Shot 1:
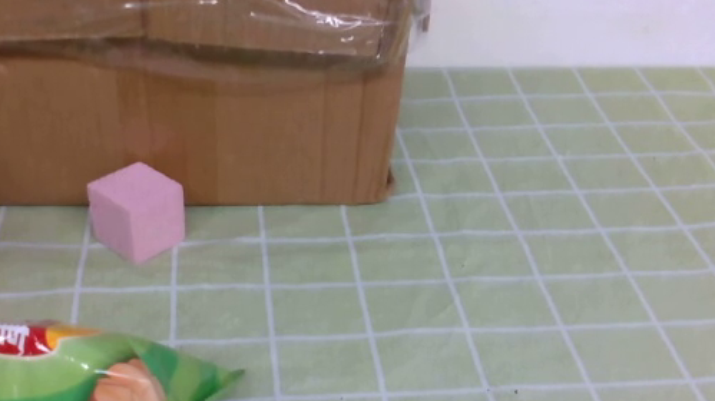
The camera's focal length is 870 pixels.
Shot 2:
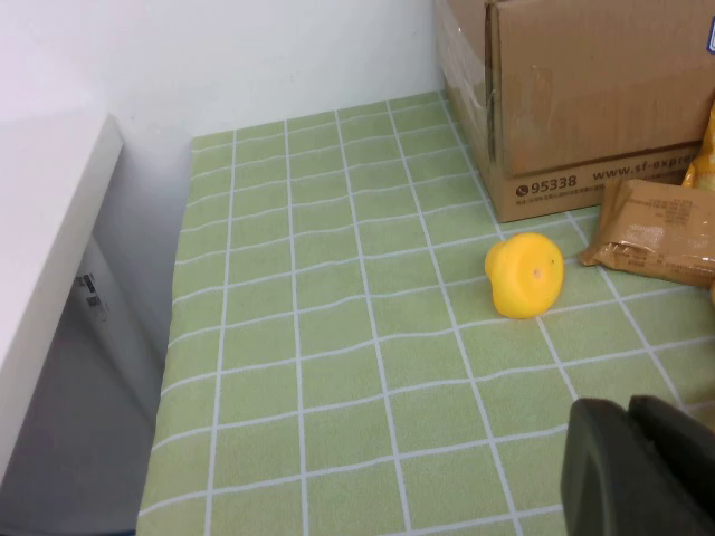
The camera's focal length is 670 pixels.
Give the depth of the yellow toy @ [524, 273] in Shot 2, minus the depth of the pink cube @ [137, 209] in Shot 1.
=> -2.7 inches.
